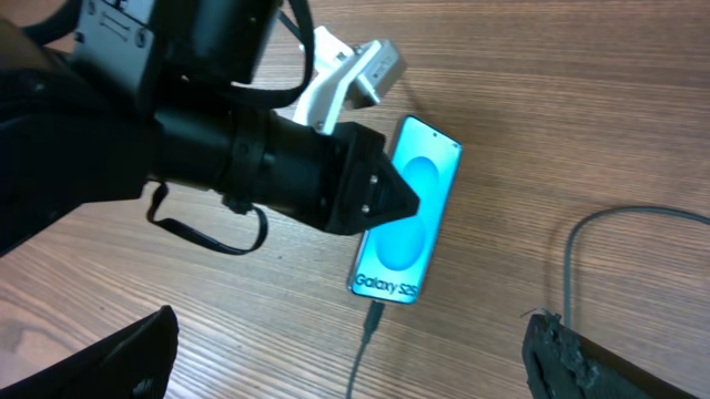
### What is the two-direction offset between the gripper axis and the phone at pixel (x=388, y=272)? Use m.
right 0.028 m, down 0.099 m

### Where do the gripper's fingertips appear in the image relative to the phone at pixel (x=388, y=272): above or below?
below

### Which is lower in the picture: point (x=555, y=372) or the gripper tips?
point (x=555, y=372)

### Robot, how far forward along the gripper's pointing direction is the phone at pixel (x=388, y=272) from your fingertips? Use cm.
16.2 cm

